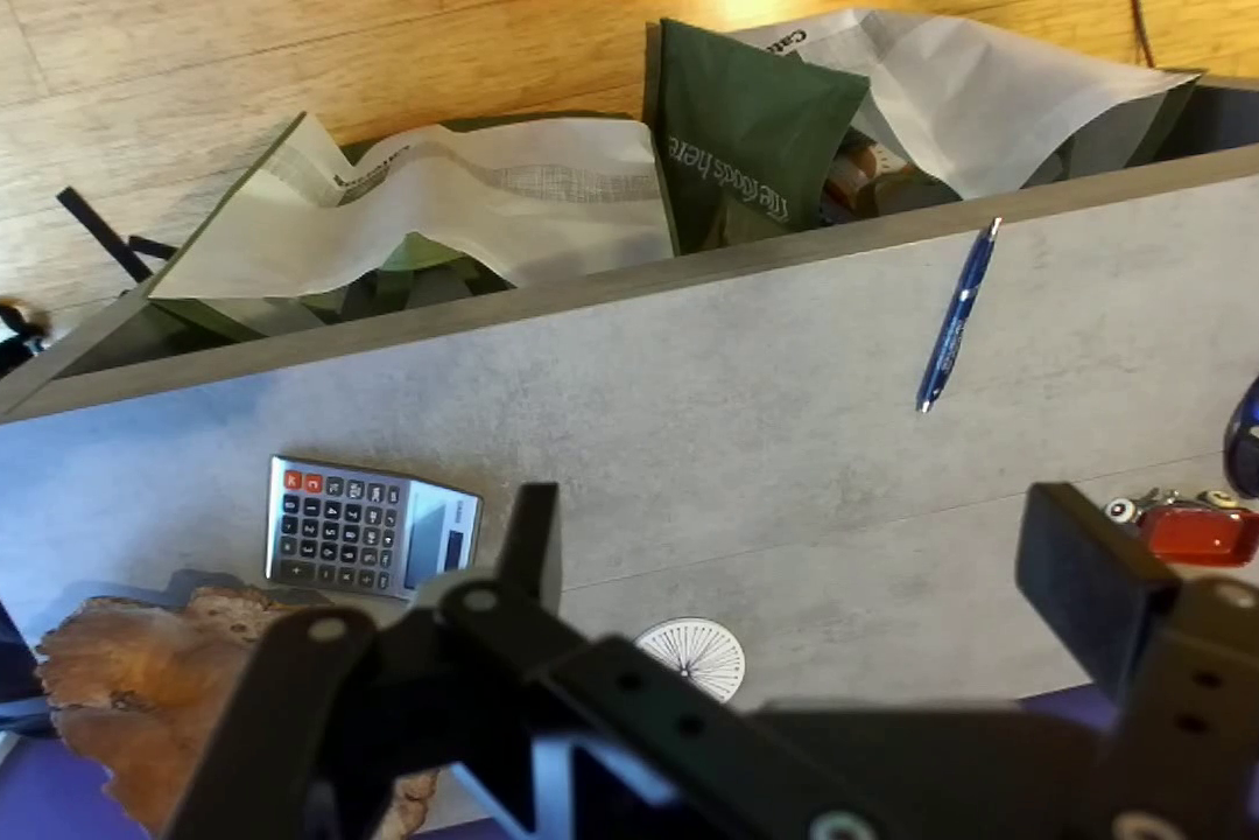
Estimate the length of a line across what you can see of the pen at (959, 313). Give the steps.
Actual size ≈ 14.4 cm
Endpoints: (923, 412), (994, 218)
Apparent size = √((994 - 923)² + (412 - 218)²) = 207 px
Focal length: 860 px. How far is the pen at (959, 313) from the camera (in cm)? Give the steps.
Depth = focal length · actual size / apparent size = 860 · 14.4 / 207 = 59.8 cm
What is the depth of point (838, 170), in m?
0.935
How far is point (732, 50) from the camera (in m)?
1.051
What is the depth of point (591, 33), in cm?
122.5
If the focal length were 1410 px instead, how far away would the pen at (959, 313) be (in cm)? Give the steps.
Depth = focal length · actual size / apparent size = 1410 · 14.4 / 207 = 98.1 cm
